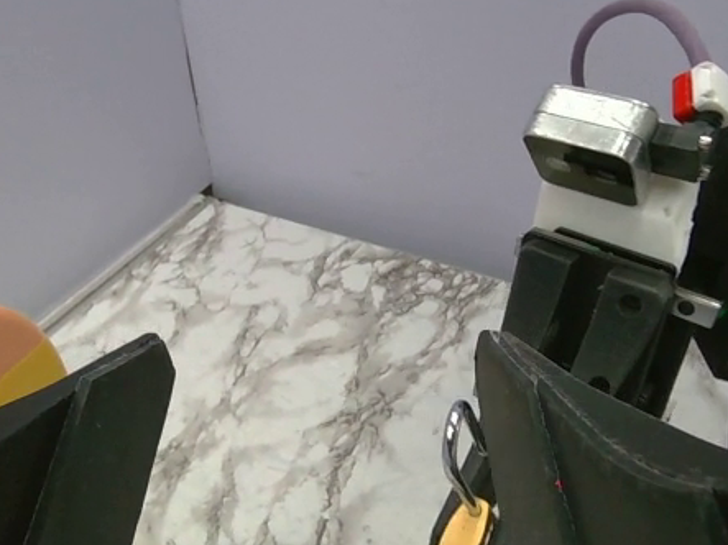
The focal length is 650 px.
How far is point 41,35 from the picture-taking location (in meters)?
0.667

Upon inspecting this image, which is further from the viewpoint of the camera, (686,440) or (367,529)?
(367,529)

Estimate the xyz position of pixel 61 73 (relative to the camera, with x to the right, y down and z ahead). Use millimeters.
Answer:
(-336, -222, 703)

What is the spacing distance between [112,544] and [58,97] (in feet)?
2.326

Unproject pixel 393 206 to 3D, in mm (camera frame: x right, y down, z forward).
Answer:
(40, -90, 877)

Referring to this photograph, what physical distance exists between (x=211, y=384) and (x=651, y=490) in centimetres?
64.9

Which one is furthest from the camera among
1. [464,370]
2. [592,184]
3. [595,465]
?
[464,370]

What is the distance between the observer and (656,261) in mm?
245

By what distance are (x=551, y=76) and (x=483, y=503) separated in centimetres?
56.3

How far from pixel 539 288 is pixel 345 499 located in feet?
1.254

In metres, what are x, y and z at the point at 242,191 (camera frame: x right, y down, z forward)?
(-0.188, -0.126, 0.993)

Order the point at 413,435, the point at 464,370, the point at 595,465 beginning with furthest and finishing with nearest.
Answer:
the point at 464,370 > the point at 413,435 > the point at 595,465

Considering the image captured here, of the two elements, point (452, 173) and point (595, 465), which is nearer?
point (595, 465)

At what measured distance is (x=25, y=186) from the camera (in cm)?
70.1

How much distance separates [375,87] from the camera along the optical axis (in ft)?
2.580

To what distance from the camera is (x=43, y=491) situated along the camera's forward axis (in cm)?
8.7

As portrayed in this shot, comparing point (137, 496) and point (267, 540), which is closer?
point (137, 496)

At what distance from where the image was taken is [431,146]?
79.9 centimetres

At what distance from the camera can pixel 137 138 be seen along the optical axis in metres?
0.837

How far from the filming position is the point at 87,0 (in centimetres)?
70.6

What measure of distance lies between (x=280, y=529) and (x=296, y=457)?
0.074 m

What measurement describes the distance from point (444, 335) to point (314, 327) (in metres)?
0.149

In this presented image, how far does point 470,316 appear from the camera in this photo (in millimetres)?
762
